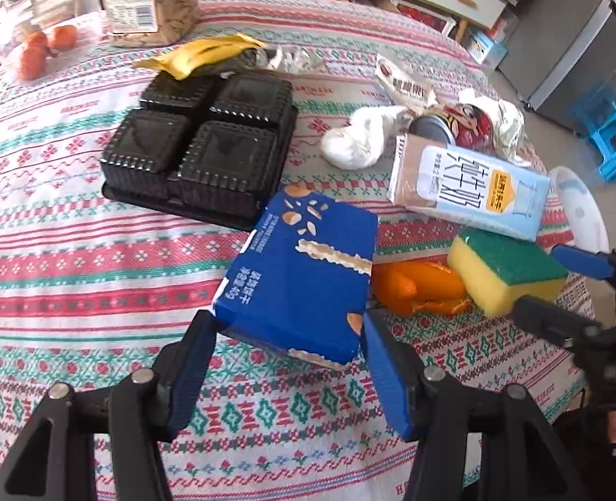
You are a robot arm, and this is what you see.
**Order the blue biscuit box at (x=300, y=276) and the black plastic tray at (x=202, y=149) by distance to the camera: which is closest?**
The blue biscuit box.

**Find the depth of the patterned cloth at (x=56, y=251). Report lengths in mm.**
Approximately 139 mm.

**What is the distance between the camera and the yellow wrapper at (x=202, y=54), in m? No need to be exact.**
Approximately 0.16 m.

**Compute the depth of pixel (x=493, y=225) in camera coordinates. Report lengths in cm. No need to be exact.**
Approximately 17 cm.

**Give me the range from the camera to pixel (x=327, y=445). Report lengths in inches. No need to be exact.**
Approximately 5 in.

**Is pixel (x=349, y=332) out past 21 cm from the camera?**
No.

